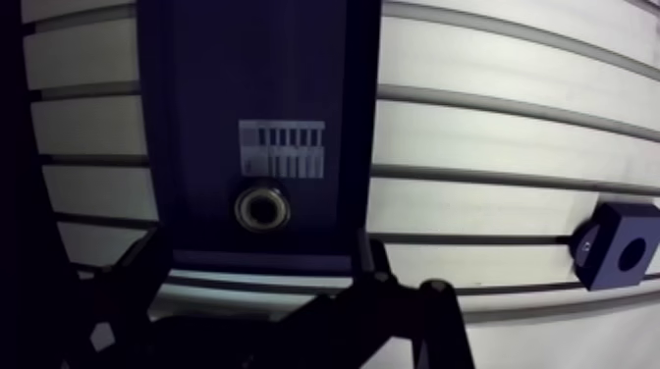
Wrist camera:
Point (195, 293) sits 28 cm from the camera.
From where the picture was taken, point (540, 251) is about 27 cm away.
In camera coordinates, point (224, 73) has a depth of 20 cm.
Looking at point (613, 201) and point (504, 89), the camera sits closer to point (504, 89).
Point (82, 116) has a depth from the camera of 21 cm.
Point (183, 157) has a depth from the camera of 22 cm.
